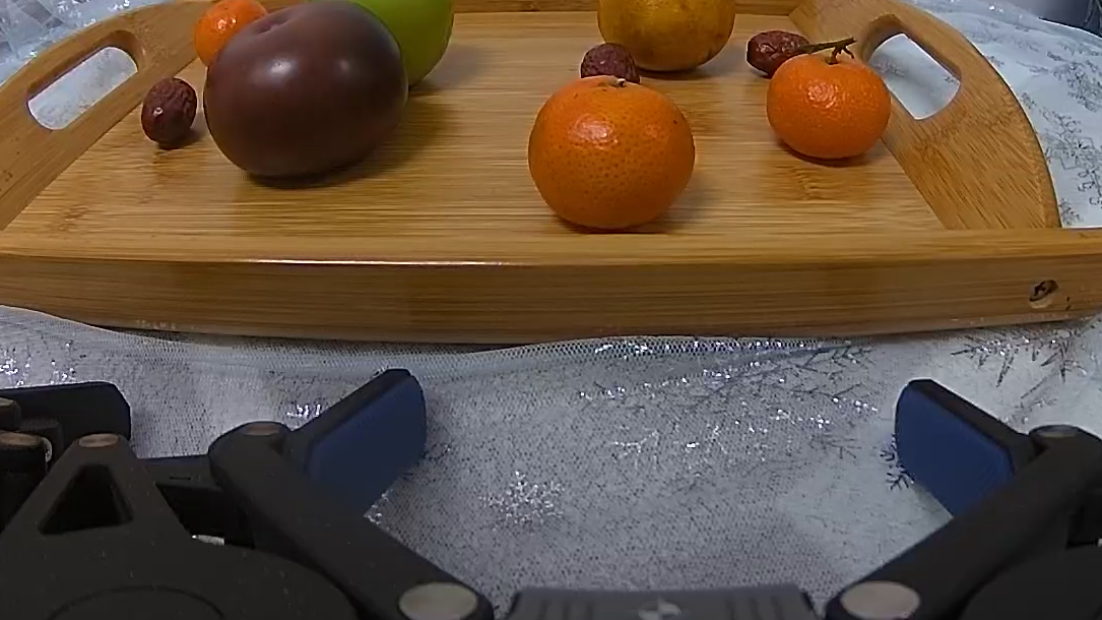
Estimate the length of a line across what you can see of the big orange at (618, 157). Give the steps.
Actual size ≈ 4.2 cm
Endpoints: (531, 132), (688, 178)
Apparent size = √((688 − 531)² + (178 − 132)²) = 164 px
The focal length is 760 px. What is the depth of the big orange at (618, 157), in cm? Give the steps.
Depth = focal length × actual size / apparent size = 760 × 4.2 / 164 = 19.5 cm
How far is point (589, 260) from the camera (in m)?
0.157
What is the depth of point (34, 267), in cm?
14.6
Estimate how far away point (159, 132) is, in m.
0.228
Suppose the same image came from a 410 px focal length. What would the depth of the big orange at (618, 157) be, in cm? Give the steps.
Depth = focal length × actual size / apparent size = 410 × 4.2 / 164 = 10.5 cm
